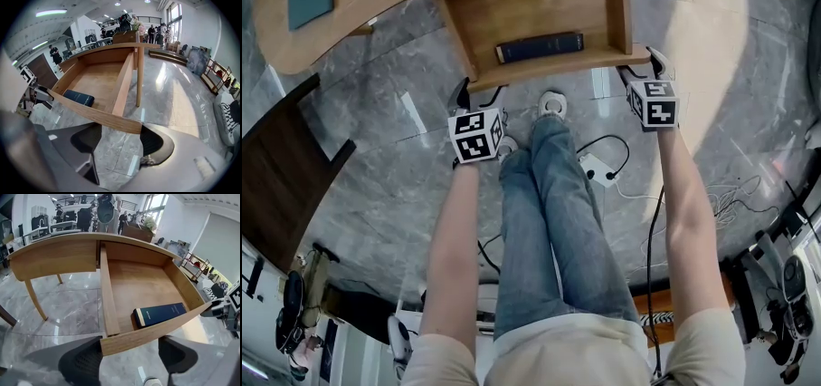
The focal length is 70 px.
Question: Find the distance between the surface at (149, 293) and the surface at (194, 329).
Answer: 72.8 cm

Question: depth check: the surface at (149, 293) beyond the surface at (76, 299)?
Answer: No

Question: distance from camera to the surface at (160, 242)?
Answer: 262.0 cm

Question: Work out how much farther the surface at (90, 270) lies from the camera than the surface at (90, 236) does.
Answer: 10.5 cm

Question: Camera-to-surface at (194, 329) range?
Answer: 41.1 cm

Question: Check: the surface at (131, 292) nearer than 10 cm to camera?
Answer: No

